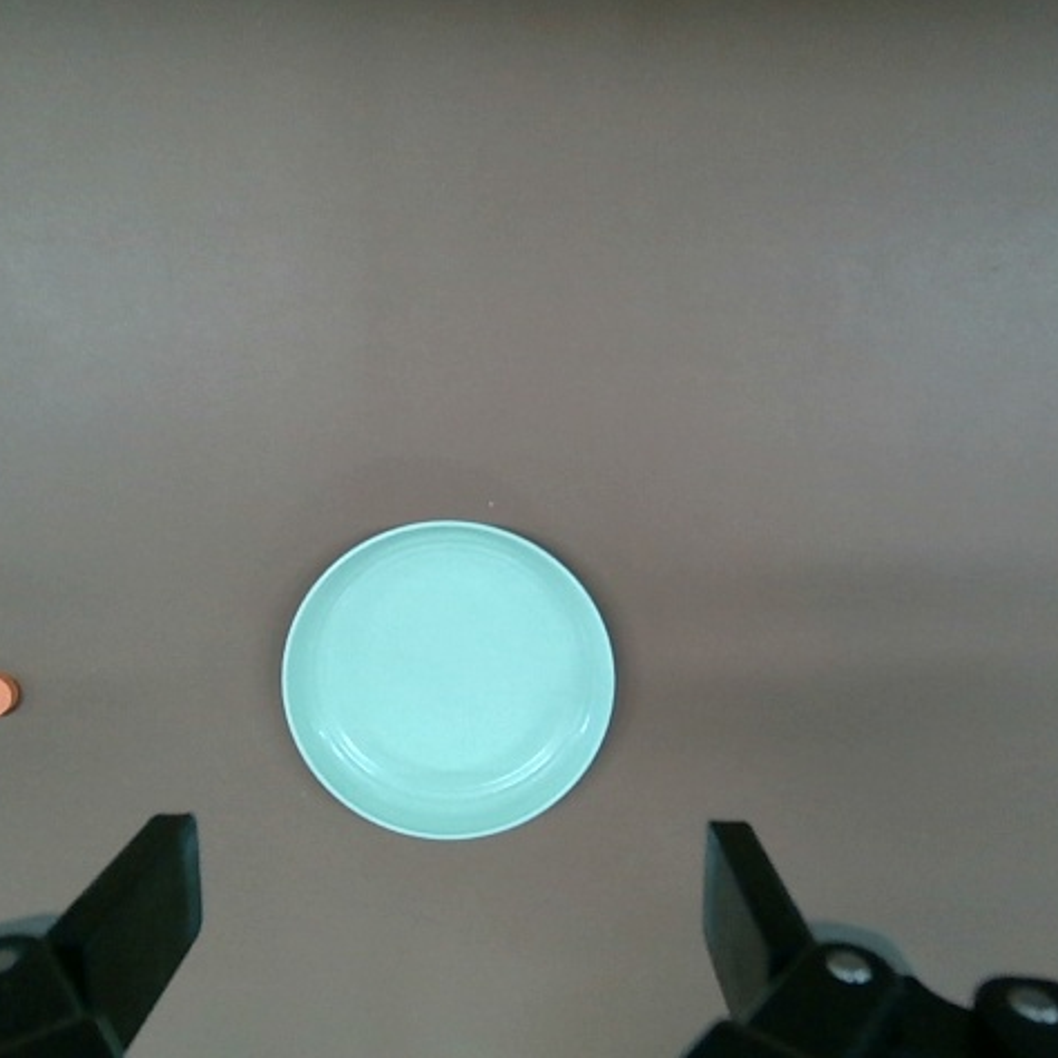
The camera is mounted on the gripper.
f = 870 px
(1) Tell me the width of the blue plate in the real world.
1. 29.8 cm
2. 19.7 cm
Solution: 2
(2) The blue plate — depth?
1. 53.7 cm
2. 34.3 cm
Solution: 1
